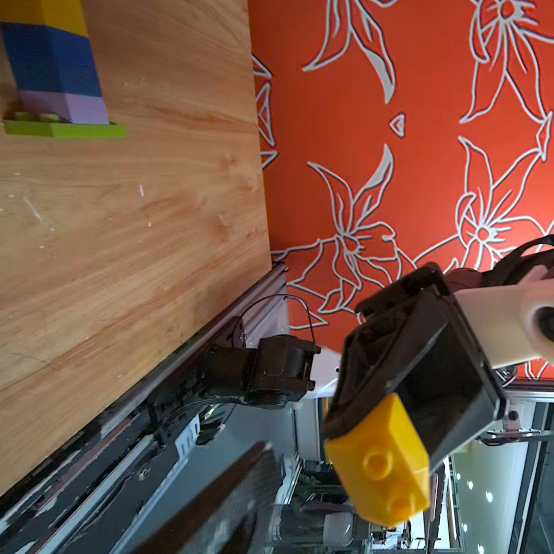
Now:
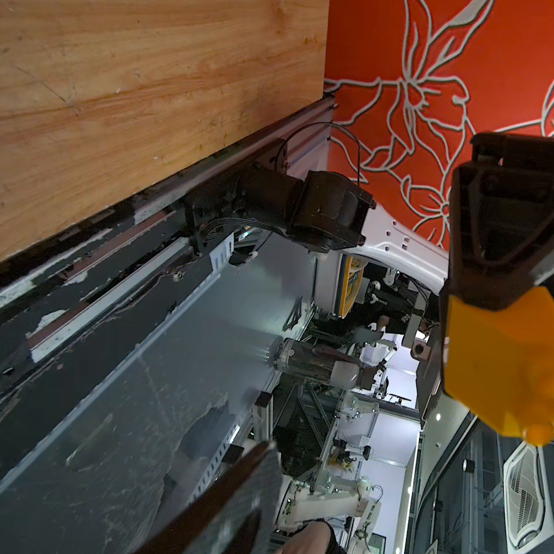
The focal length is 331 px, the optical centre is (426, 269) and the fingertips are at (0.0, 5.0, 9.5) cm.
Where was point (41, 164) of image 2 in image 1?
[23, 416]
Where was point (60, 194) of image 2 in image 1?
[37, 435]
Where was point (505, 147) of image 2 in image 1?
[369, 306]
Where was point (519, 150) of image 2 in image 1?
[380, 301]
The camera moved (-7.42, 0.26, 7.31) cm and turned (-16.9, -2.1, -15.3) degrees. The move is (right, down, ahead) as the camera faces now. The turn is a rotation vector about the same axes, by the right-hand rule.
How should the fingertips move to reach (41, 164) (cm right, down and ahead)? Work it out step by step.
In image 1: (23, 416)
Lens distortion: small, but non-square pixels can throw off triangulation
Depth by eye ≈ 19.1 cm
Right of the camera ≈ -22.3 cm
Down from the camera ≈ -5.7 cm
From the fingertips = (right, down, depth) − fingertips = (-22.3, -5.7, 19.1) − (0.0, 5.0, 9.5) = (-22.3, -10.7, 9.6) cm
Between the fingers? no
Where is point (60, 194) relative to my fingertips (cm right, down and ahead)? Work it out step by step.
In image 1: (37, 435)
Lens distortion: small, but non-square pixels can throw off triangulation
Depth by eye ≈ 20.5 cm
Right of the camera ≈ -22.8 cm
Down from the camera ≈ -4.3 cm
From the fingertips = (right, down, depth) − fingertips = (-22.8, -4.3, 20.5) − (0.0, 5.0, 9.5) = (-22.8, -9.3, 11.0) cm
Between the fingers? no
